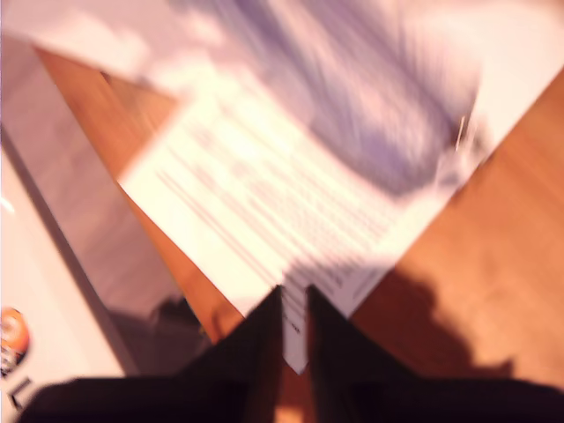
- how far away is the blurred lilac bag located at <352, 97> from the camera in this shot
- 0.300 m.
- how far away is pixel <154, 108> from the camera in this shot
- 0.348 m.
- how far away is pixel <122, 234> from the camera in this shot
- 0.323 m.
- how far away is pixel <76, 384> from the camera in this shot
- 0.056 m.
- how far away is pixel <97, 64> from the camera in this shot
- 0.378 m.
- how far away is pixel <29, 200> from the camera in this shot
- 0.355 m.
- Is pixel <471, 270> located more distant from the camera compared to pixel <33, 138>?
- No.
